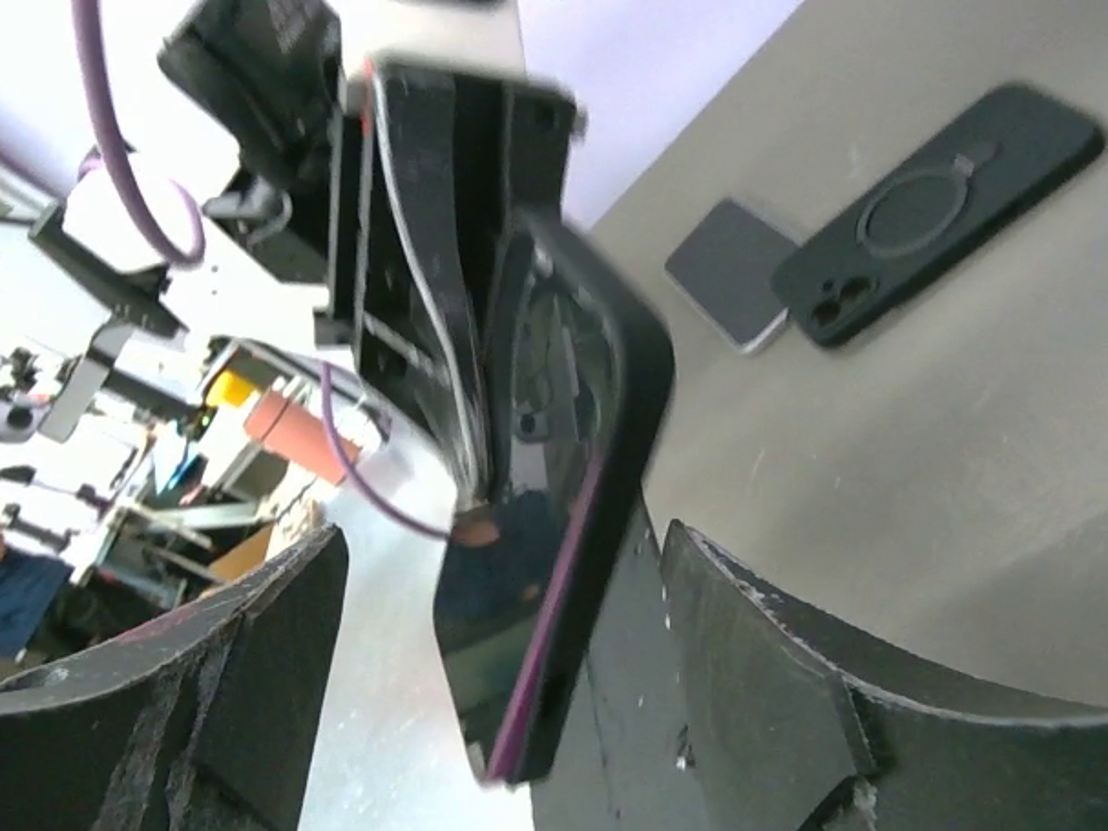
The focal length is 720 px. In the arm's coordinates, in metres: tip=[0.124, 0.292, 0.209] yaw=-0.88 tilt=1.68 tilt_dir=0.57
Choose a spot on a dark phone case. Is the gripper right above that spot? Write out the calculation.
Dark phone case: at (1021, 141)
Going straight down, the gripper lands at: (554, 571)
Error right in the picture ≈ 0.166 m
Error up in the picture ≈ 0.242 m
Picture right, in the arm's axes = (cos(yaw), sin(yaw)) = (cos(-0.88), sin(-0.88)) = (0.637, -0.771)
Picture up, in the arm's axes = (-sin(yaw), cos(yaw)) = (0.771, 0.637)
Move = error right * picture right + error up * picture up = 0.166 * (0.637, -0.771) + 0.242 * (0.771, 0.637) = (0.292, 0.026) m
New position = tip + move = (0.124, 0.292) + (0.292, 0.026) = (0.416, 0.318) m
Distance to move = sqrt(0.292^2 + 0.026^2) = 0.293 m
Lined up (within 0.02 m)? 0.293 >= 0.02, so no
